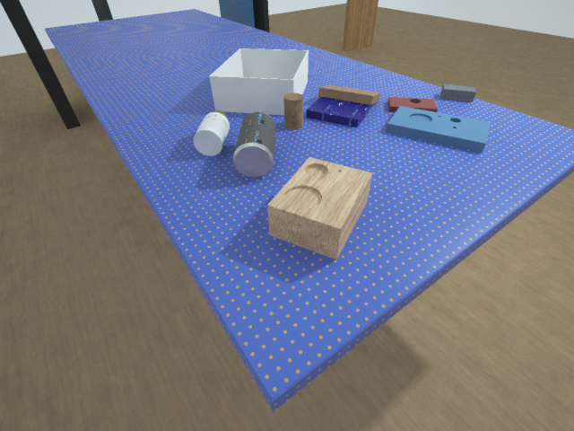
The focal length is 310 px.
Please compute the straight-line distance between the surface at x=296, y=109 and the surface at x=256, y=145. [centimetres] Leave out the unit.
18.7
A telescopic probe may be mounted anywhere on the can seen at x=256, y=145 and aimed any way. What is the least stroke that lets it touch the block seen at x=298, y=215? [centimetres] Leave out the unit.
6.1
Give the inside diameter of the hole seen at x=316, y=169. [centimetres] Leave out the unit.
3.3
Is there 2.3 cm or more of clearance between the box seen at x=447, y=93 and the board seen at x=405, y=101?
yes
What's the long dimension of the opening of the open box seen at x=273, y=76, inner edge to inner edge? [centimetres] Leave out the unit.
22.2
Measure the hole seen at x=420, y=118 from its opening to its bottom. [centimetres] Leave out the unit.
0.4
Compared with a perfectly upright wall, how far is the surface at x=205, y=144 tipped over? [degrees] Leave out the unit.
0
